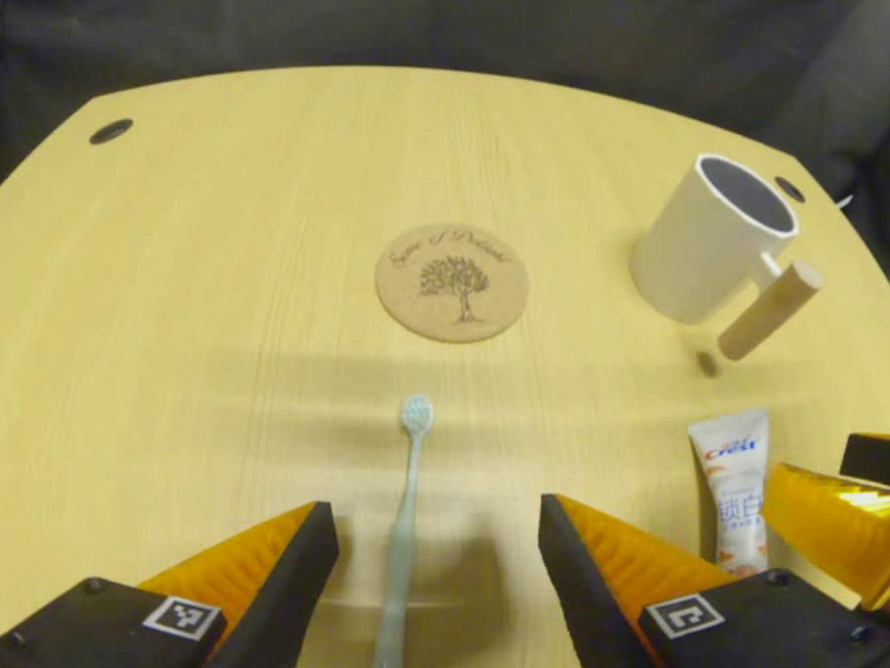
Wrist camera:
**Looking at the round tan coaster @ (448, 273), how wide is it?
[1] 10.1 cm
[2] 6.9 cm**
1

